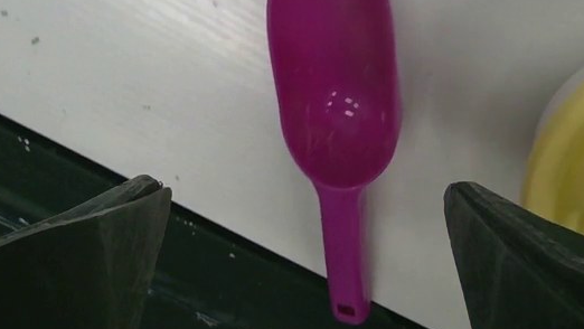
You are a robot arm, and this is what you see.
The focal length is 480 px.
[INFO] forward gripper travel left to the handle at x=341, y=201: 46mm.
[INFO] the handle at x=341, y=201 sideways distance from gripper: 17mm right.
